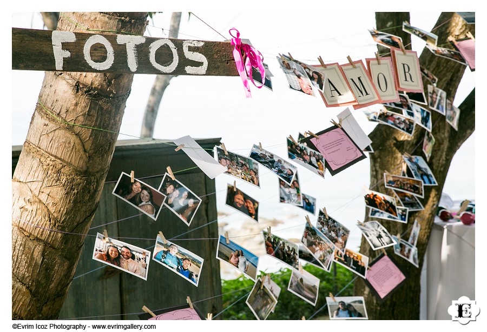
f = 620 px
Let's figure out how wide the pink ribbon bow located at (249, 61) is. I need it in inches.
3.1
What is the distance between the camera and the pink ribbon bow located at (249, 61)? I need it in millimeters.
1752
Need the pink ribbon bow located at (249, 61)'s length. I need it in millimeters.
198
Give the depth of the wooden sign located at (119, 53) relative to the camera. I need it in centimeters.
160.7
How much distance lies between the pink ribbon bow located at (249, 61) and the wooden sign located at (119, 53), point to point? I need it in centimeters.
36.8
